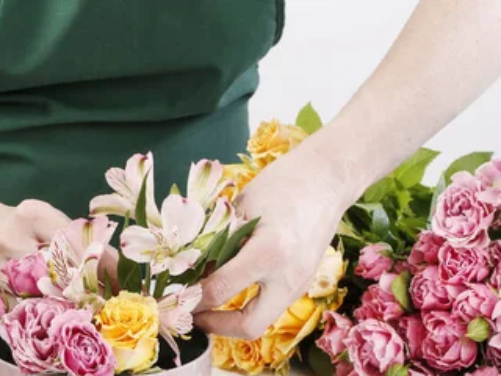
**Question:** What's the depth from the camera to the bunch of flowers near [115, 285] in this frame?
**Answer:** 1.16 metres

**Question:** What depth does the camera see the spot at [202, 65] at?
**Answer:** 1.48 metres

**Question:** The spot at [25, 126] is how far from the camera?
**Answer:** 1.50 metres

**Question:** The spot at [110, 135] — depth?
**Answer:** 1.51 metres

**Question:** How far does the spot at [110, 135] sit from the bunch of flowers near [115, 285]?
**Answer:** 0.37 metres

